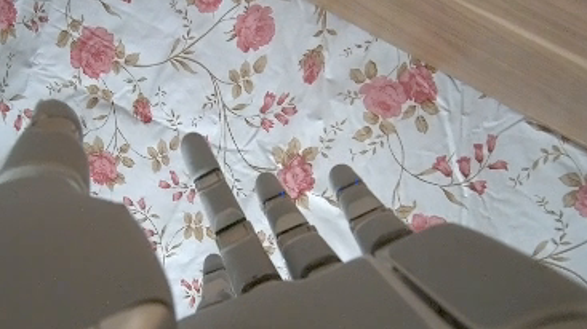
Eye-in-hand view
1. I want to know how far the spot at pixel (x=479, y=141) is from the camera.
About 55.6 cm
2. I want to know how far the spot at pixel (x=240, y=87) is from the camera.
About 55.2 cm
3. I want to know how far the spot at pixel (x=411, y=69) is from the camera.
About 54.8 cm
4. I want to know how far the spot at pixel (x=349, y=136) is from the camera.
About 54.7 cm
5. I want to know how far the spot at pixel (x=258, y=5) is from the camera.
About 54.0 cm
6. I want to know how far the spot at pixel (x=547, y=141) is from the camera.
About 56.0 cm
